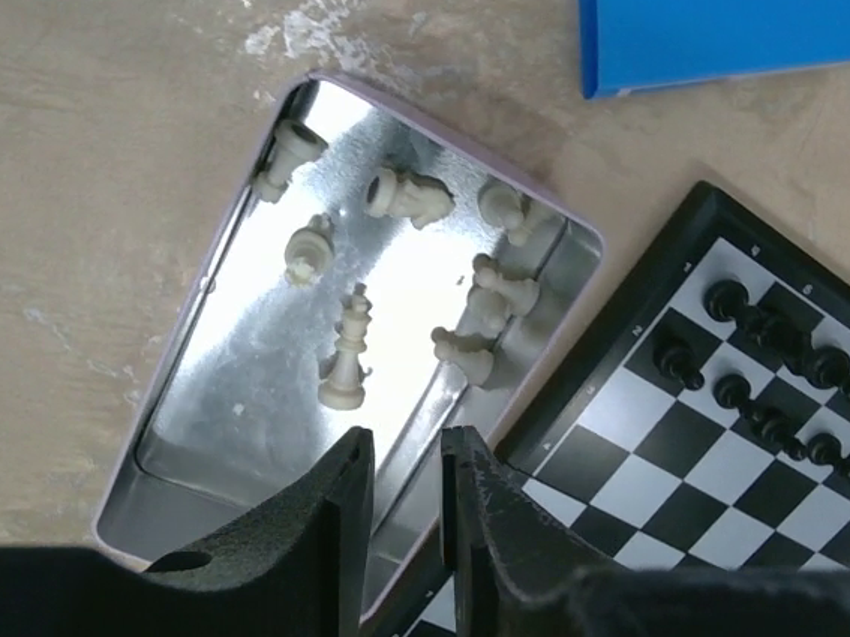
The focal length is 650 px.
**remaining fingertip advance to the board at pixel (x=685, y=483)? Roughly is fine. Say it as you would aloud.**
Sixty-six millimetres

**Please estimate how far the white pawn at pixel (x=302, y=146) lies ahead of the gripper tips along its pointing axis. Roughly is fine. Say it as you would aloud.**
One hundred ten millimetres

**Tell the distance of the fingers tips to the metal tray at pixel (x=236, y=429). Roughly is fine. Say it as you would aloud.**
One hundred fifty-four millimetres

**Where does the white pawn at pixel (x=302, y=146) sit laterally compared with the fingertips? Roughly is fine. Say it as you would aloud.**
Forty-two millimetres to the left

